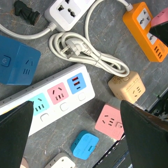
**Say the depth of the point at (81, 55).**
31 centimeters

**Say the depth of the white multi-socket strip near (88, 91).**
32 centimeters

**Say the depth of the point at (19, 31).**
26 centimeters

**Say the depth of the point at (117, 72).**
34 centimeters

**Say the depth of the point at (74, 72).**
29 centimeters

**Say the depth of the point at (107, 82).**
37 centimeters

